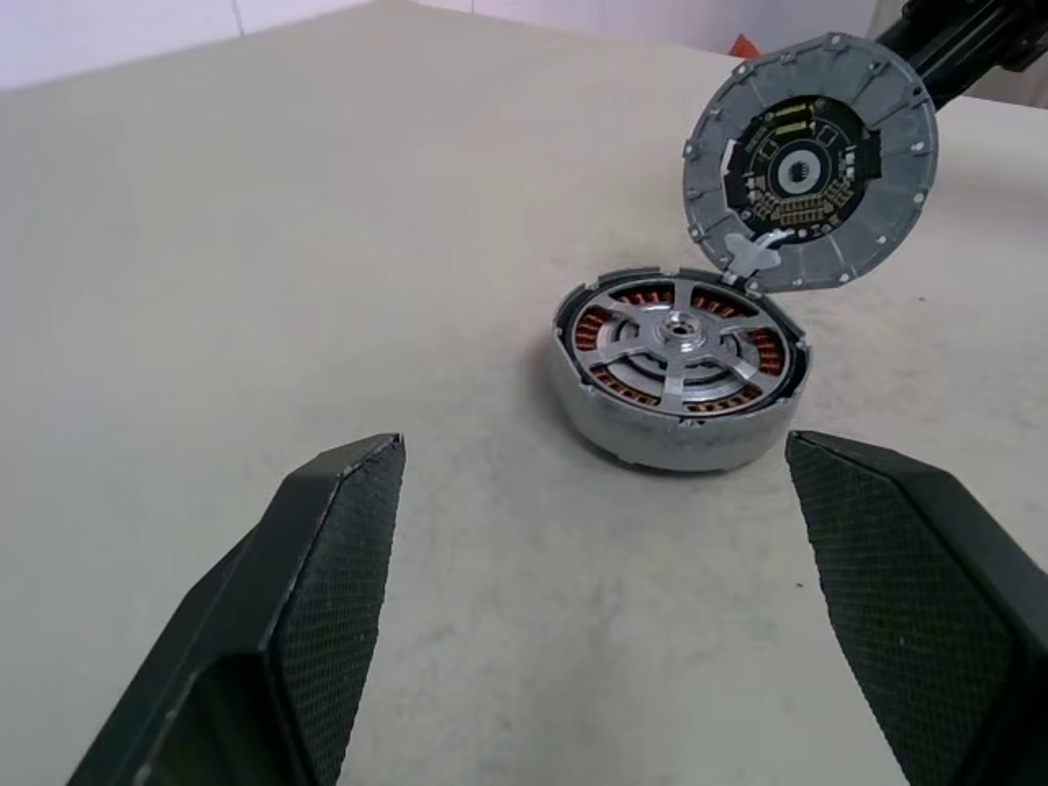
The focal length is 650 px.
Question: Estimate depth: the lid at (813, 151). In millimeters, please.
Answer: The distance from the camera to the lid at (813, 151) is 207 millimeters.

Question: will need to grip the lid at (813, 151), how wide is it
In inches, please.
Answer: The width across the lid at (813, 151) works out to 3.0 inches.

